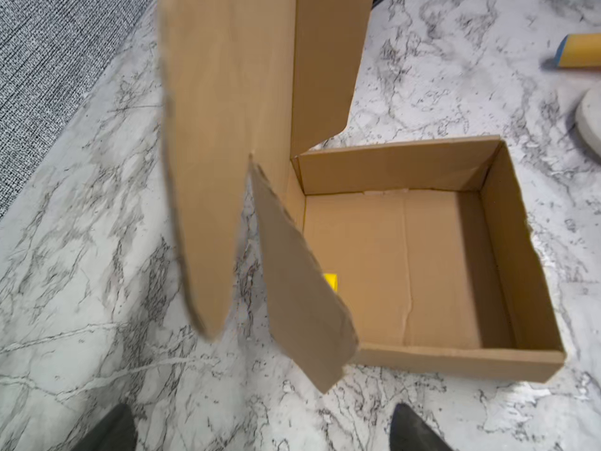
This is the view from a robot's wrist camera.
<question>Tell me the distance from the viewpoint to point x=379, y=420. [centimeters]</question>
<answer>21.5 centimeters</answer>
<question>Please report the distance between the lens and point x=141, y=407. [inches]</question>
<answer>9.3 inches</answer>
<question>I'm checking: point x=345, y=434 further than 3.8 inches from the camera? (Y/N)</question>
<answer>Y</answer>
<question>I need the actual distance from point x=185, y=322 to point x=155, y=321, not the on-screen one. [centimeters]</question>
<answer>3.2 centimeters</answer>
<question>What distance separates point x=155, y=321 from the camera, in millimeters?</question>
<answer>275 millimeters</answer>
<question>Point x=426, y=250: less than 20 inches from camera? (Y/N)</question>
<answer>Y</answer>
